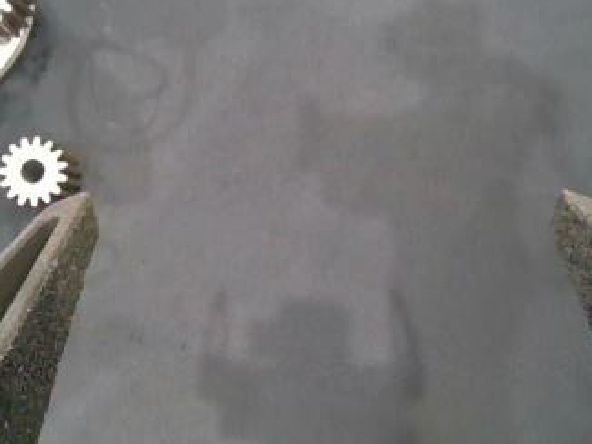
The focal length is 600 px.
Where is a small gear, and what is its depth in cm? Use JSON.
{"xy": [39, 172], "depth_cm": 36.5}
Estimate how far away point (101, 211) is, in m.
0.38
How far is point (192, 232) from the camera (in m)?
0.37
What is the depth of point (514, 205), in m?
0.36
